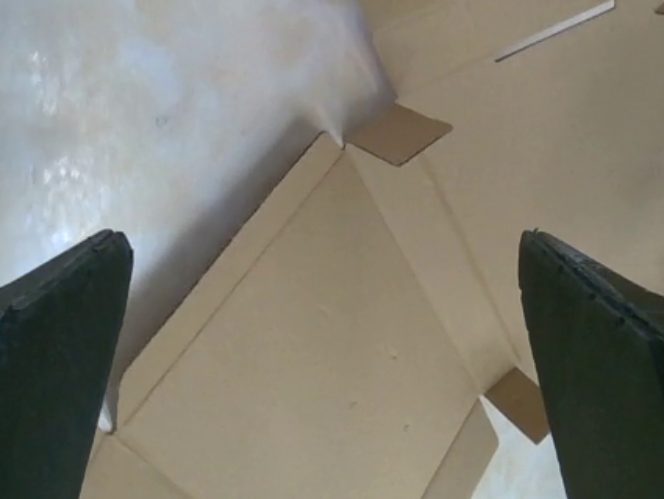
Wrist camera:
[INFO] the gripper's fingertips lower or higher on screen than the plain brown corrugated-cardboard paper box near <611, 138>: lower
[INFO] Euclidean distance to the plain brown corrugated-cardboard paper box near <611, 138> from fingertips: 18.7 centimeters
